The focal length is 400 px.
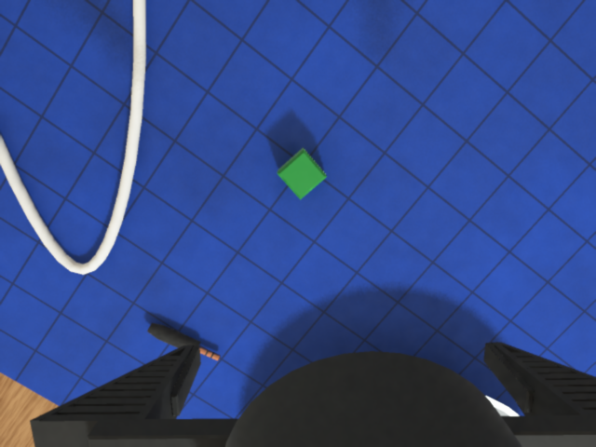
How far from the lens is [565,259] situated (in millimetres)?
226

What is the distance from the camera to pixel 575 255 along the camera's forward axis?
0.741ft

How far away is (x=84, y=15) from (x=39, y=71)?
3.6 cm

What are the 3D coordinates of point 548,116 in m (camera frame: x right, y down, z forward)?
(0.130, -0.055, 0.207)

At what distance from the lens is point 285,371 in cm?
24.2

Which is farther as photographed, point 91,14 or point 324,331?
point 324,331

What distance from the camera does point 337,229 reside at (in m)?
0.221

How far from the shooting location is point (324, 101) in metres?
0.204

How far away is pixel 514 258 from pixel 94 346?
0.248 m

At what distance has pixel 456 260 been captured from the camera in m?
0.226

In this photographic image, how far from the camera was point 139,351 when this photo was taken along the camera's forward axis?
23.8cm

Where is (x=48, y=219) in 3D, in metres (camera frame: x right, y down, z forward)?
(-0.136, -0.002, 0.218)

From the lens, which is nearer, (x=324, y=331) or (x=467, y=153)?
(x=467, y=153)

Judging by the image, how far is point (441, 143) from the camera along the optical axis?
0.689 feet

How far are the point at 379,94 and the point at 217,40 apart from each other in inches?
3.34

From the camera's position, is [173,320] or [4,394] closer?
[173,320]

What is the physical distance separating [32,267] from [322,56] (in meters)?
0.196
